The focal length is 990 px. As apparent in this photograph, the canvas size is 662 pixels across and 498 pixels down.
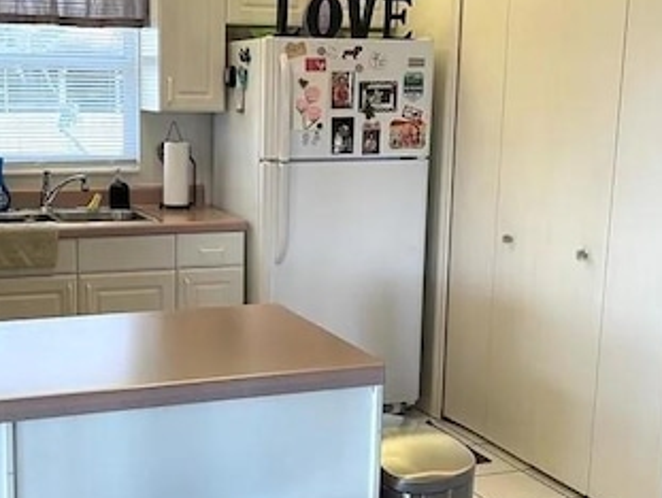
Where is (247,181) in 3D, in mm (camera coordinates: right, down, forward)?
(-351, -281, 4141)

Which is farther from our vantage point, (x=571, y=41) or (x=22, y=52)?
(x=22, y=52)

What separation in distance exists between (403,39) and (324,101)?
0.43m

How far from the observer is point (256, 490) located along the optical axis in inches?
75.2

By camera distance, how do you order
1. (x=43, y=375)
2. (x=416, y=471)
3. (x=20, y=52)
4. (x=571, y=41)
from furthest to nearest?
(x=20, y=52), (x=571, y=41), (x=416, y=471), (x=43, y=375)

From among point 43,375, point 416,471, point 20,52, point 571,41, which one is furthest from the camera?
point 20,52

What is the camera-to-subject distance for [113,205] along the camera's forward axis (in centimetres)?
442

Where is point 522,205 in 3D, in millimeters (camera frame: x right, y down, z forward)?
(712, -161, 3802)

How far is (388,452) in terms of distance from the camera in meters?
2.26

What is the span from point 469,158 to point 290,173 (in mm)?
741

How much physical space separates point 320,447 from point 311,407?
0.09m

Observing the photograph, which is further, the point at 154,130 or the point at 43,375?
the point at 154,130

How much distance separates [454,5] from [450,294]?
1.20 metres

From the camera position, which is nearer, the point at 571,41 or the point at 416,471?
the point at 416,471

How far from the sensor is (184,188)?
4453mm

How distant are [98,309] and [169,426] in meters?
2.22

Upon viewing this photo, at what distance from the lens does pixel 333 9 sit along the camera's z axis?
4017 mm

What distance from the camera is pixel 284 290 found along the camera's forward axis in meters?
4.04

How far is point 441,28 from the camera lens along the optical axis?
4.26m

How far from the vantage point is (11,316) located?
3.83m

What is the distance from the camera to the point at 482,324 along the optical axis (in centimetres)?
407

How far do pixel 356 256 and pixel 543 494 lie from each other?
1.19 metres

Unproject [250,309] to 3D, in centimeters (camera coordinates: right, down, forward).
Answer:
(-20, 15, 239)
